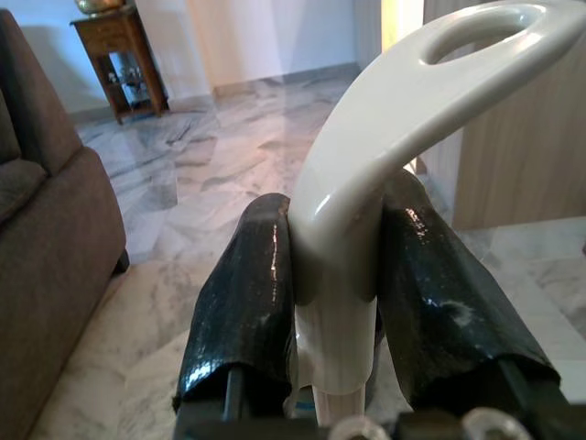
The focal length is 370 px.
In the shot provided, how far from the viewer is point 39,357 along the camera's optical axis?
0.855 metres

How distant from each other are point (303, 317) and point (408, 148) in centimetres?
4.9

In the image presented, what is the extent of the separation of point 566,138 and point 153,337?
1.260 meters

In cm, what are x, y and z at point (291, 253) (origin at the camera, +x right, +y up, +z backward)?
(-0.1, -0.8, -7.5)

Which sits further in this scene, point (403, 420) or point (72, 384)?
point (72, 384)

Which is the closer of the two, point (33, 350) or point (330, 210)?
point (330, 210)

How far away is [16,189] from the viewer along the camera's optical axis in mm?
858

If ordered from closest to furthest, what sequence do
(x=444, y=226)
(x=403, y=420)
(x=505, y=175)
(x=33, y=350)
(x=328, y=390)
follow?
(x=403, y=420)
(x=444, y=226)
(x=328, y=390)
(x=33, y=350)
(x=505, y=175)

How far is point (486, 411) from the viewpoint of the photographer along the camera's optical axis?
0.215 feet

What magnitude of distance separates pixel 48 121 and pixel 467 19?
44.94 inches

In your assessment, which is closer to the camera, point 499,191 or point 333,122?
point 333,122

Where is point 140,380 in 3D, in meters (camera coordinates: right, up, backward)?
(-0.396, -0.429, -0.960)

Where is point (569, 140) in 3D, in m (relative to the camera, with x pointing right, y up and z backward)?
(0.741, 0.197, -1.009)

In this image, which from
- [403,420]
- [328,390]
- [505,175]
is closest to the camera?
[403,420]

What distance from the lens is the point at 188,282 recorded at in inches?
48.02

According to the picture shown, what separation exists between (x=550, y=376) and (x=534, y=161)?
117.5 centimetres

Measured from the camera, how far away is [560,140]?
1009 mm

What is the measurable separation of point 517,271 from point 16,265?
1248 mm

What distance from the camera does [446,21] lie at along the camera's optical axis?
7.3 centimetres

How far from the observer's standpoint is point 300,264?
0.252 feet

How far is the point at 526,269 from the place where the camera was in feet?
3.371

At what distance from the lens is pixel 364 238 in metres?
0.070
